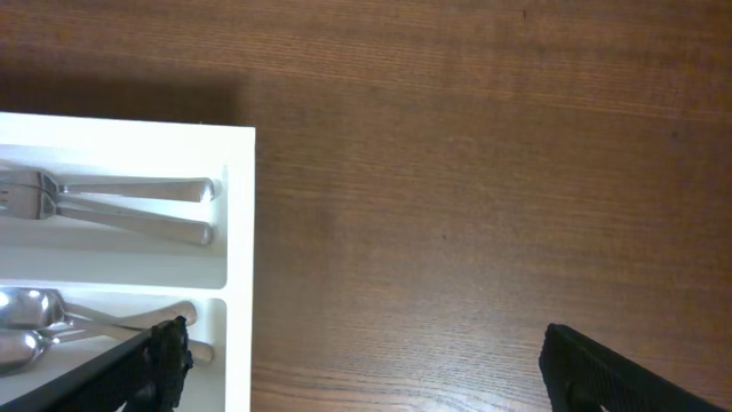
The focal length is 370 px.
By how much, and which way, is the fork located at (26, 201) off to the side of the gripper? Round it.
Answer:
Roughly 0.28 metres left.
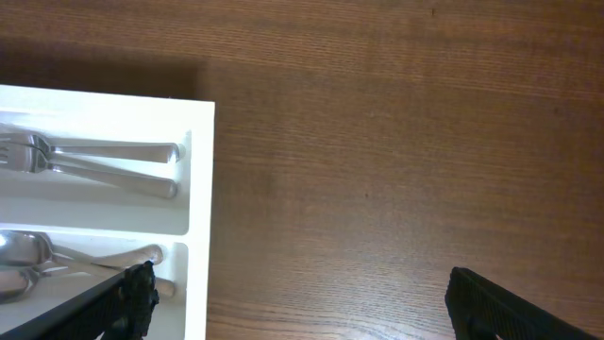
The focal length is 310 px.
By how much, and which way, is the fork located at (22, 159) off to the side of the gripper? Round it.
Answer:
Roughly 0.28 metres left.
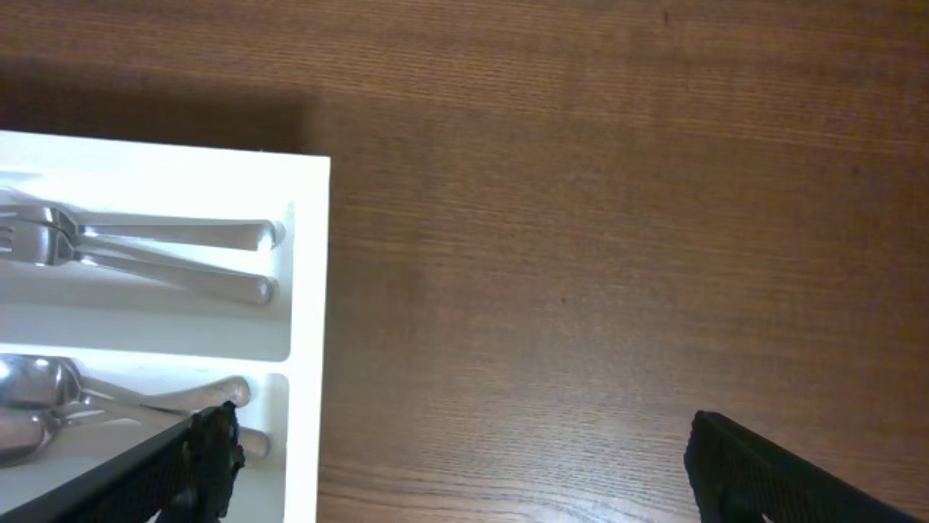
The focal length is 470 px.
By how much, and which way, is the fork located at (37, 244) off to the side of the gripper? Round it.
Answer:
Roughly 0.27 metres left.
